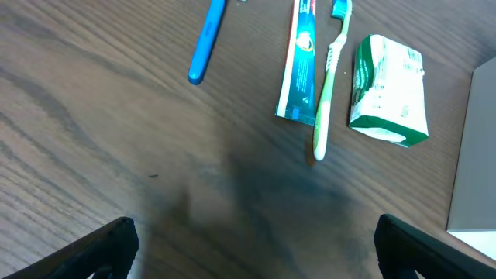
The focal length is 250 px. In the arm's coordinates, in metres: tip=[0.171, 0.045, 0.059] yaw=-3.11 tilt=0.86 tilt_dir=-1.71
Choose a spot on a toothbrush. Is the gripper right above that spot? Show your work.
Toothbrush: pixel (319, 135)
Going straight down, the gripper lands at: (224, 234)
Gap right in the image ≈ 0.068 m
Gap up in the image ≈ 0.073 m
Image right, in the arm's axes = (cos(yaw), sin(yaw)) = (cos(-3.11), sin(-3.11)) = (-1.000, -0.032)
Image up, in the arm's axes = (-sin(yaw), cos(yaw)) = (0.032, -1.000)
Move = gap right * image right + gap up * image up = 0.068 * (-1.000, -0.032) + 0.073 * (0.032, -1.000) = (-0.066, -0.075) m
Target = tip + move = (0.171, 0.045) + (-0.066, -0.075) = (0.105, -0.030) m
Length of the move = sqrt((-0.066)^2 + (-0.075)^2) = 0.100 m
Lined up (within 0.02 m)? 0.100 >= 0.02, so no
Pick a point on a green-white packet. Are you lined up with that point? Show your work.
Green-white packet: pixel (388, 107)
Going straight down, the gripper lands at: (224, 234)
Gap right in the image ≈ 0.114 m
Gap up in the image ≈ 0.089 m
Image right, in the arm's axes = (cos(yaw), sin(yaw)) = (cos(-3.11), sin(-3.11)) = (-1.000, -0.032)
Image up, in the arm's axes = (-sin(yaw), cos(yaw)) = (0.032, -1.000)
Move = gap right * image right + gap up * image up = 0.114 * (-1.000, -0.032) + 0.089 * (0.032, -1.000) = (-0.111, -0.093) m
Target = tip + move = (0.171, 0.045) + (-0.111, -0.093) = (0.060, -0.048) m
Length of the move = sqrt((-0.111)^2 + (-0.093)^2) = 0.145 m
Lined up (within 0.02 m)? 0.145 >= 0.02, so no
